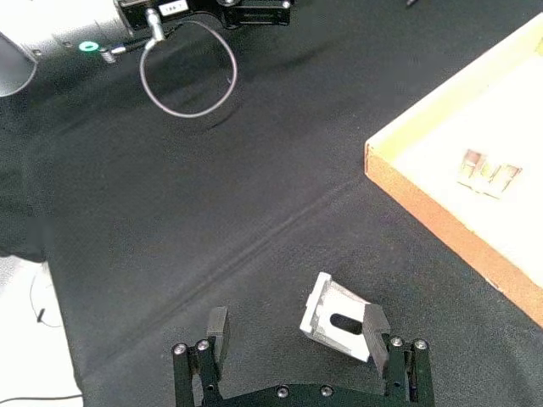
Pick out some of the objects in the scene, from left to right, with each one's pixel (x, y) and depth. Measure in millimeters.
- silver metal bracket: [328, 299], 215 mm
- cardboard box: [493, 106], 279 mm

